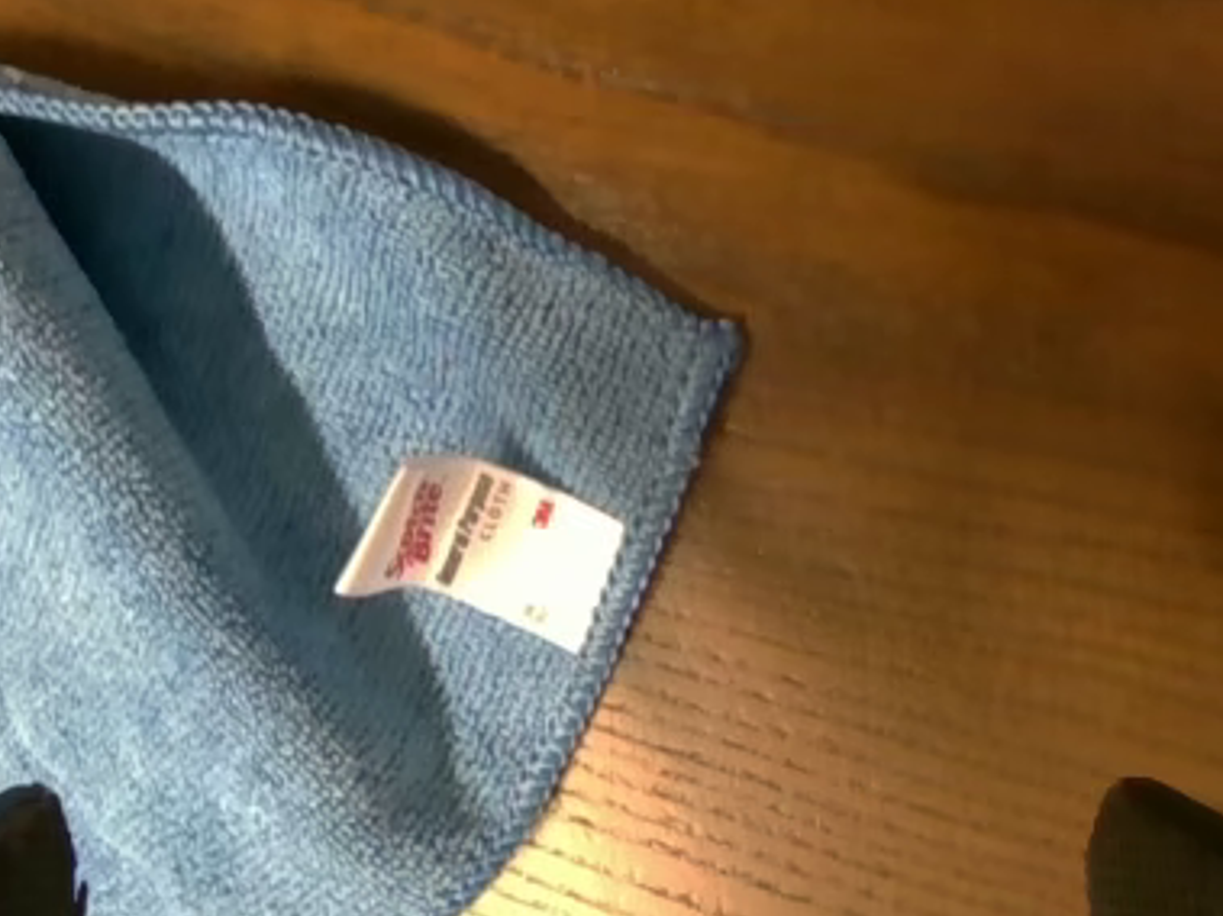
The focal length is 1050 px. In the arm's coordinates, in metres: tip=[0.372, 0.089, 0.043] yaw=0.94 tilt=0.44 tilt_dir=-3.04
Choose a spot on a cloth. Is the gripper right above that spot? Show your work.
Cloth: pixel (11, 343)
Going straight down, the gripper lands at: (682, 699)
Error right in the picture ≈ -0.090 m
Error up in the picture ≈ 0.049 m
Picture right, in the arm's axes = (cos(yaw), sin(yaw)) = (cos(0.94), sin(0.94)) = (0.590, 0.808)
Picture up, in the arm's axes = (-sin(yaw), cos(yaw)) = (-0.808, 0.590)
Move = error right × picture right + error up × picture up = -0.090 × (0.590, 0.808) + 0.049 × (-0.808, 0.590) = (-0.093, -0.044) m
New position = tip + move = (0.372, 0.089) + (-0.093, -0.044) = (0.279, 0.045) m
Distance to move = √((-0.093)² + (-0.044)²) = 0.103 m
Lined up (within 0.02 m)? 0.103 ≥ 0.02, so no
